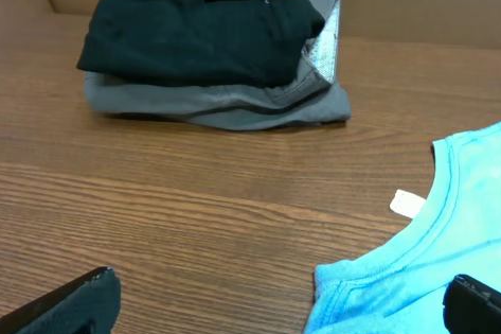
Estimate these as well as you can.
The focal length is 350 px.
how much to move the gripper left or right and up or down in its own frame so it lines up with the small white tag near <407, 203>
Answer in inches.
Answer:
right by 4.0 inches / down by 3.1 inches
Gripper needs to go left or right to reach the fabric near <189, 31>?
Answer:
left
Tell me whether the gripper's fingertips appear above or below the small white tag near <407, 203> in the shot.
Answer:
below
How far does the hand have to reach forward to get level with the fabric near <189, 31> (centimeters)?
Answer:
27.6 centimeters
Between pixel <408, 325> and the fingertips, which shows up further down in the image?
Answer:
pixel <408, 325>
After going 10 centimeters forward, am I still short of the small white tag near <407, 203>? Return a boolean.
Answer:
true
